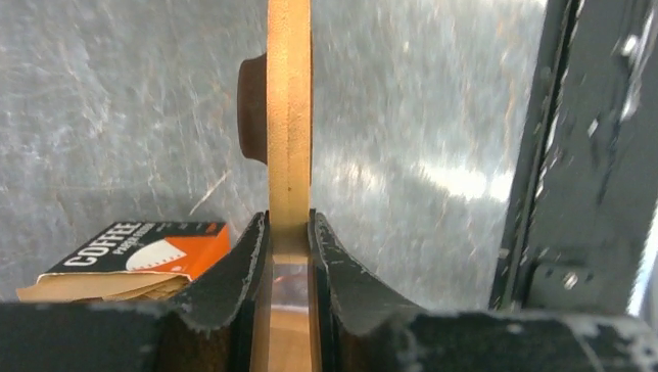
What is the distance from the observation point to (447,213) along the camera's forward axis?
1.545 feet

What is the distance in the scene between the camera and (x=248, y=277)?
0.090m

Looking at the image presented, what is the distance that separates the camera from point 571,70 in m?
0.431

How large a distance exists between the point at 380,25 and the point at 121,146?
29.8 cm

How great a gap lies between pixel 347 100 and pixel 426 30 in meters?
0.100

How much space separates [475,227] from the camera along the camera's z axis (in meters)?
0.474

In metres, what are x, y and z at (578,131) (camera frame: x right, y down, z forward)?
(0.242, -0.054, 0.445)

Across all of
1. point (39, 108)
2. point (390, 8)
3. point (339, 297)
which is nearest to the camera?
point (339, 297)

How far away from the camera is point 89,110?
44.9 centimetres

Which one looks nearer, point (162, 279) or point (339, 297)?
point (339, 297)

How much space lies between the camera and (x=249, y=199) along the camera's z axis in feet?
1.545

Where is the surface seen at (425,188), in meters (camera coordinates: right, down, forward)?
(0.098, 0.002, 0.464)

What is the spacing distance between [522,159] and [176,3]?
380mm

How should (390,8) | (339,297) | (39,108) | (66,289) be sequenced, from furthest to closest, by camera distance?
(39,108)
(390,8)
(66,289)
(339,297)

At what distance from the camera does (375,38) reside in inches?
16.81

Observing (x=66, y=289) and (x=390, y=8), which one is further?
(x=390, y=8)

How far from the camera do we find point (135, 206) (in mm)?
475

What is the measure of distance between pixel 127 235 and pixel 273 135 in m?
0.376

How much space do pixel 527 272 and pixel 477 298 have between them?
0.059 meters

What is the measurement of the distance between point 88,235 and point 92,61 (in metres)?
0.195

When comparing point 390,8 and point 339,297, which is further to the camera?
point 390,8

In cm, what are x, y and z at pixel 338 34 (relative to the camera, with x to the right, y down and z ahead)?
(0.9, -14.8, 42.6)

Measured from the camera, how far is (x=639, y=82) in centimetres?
43.0
